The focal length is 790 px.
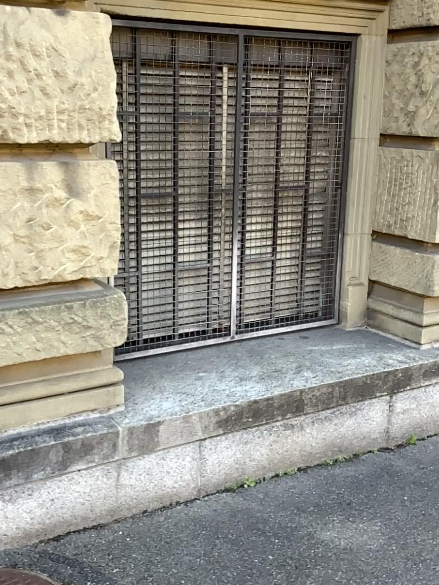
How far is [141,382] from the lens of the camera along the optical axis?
3.52 meters

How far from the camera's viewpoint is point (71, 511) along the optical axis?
298 centimetres

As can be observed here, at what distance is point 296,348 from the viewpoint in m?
3.99

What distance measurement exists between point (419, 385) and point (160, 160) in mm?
1690

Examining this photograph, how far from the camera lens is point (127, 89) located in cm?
349

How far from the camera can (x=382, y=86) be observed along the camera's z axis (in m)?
3.92

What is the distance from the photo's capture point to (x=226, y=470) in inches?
131

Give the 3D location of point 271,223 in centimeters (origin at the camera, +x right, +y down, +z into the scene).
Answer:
(27, -36, 410)

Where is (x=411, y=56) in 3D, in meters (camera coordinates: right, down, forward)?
(0.94, -1.15, 3.85)

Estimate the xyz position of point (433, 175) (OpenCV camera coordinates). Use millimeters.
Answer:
(1067, -585, 3909)

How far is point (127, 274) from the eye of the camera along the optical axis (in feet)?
12.2

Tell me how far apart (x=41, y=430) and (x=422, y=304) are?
2.11 meters

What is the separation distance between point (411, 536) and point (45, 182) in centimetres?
196

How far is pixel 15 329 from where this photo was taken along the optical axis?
110 inches

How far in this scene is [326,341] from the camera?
4.11 meters

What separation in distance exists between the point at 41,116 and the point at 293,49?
165cm

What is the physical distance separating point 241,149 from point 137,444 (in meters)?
1.59
